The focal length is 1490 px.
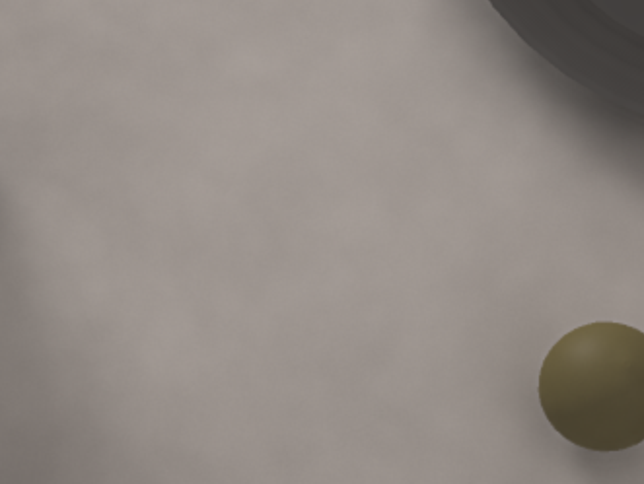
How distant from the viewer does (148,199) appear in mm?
490

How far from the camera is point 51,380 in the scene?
458mm

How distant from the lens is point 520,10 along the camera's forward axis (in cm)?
52.0

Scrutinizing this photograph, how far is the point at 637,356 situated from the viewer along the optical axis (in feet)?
1.468

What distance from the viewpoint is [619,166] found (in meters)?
0.521
